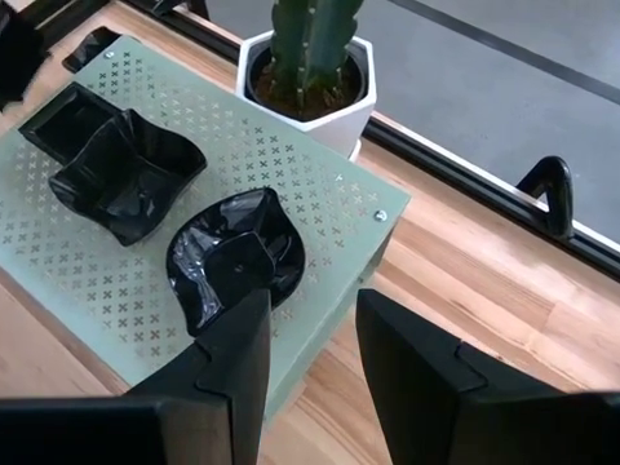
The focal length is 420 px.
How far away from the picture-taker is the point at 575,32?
182.4cm

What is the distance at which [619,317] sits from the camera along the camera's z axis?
1.458ft

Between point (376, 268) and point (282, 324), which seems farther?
point (376, 268)

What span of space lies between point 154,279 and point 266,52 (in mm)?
256

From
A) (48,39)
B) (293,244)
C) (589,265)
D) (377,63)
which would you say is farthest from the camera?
(377,63)

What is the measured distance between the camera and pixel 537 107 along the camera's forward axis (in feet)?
5.429

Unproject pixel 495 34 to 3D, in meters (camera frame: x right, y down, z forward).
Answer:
(0.780, -0.840, 1.819)

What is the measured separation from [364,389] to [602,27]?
2104 millimetres

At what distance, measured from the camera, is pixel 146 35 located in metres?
0.594

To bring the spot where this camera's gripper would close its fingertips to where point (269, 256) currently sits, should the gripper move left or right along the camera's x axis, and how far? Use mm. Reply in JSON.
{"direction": "left", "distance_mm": 29}

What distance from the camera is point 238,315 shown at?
86mm

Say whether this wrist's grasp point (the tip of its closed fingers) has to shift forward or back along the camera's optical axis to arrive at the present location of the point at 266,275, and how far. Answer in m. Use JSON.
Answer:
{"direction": "forward", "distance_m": 0.160}

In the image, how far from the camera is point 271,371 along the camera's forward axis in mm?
269

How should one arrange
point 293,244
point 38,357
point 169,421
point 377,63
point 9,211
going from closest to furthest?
point 169,421
point 293,244
point 9,211
point 38,357
point 377,63

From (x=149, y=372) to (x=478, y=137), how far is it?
1.575 meters

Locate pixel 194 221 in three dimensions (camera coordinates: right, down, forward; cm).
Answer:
(-7.7, -0.7, 27.3)

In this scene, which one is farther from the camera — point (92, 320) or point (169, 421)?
point (92, 320)

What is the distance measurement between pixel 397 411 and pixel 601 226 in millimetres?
1657

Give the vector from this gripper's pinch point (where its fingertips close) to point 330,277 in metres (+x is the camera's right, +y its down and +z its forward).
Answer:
(0.011, 0.013, 0.188)

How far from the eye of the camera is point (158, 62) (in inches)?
14.97

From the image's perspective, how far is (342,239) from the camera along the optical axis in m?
0.309

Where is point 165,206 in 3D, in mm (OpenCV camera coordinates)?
(-99, -18, 281)

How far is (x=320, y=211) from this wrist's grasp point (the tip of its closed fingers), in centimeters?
21.2

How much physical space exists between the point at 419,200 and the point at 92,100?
355mm

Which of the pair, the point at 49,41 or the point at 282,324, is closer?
the point at 282,324

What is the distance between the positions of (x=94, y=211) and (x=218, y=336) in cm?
24.8

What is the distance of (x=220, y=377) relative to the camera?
6.1cm
